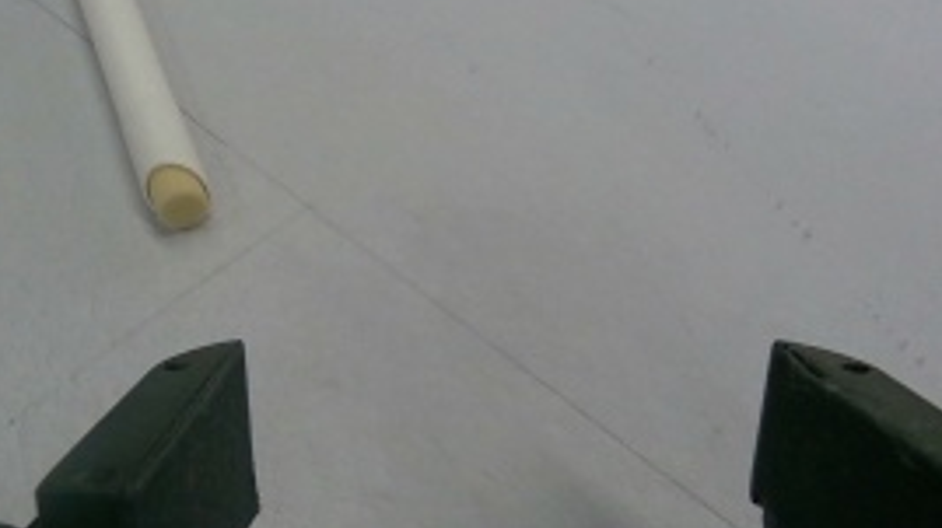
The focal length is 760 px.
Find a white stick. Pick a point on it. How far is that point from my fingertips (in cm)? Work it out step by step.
Where the fingertips would meet: at (496, 393), depth ≈ 11.2 cm
White stick: at (155, 138), depth ≈ 15.3 cm
Forward = object depth - fingertip depth = 15.3 - 11.2 = 4.1 cm
Right of the fingertips ≈ -6.5 cm
Down from the fingertips ≈ -4.9 cm
Distance = √(forward² + right² + down²) = √(4.1² + (-6.5)² + (-4.9)²) = 9.1 cm
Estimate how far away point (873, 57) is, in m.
0.20
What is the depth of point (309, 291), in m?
0.15
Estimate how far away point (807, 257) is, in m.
0.16
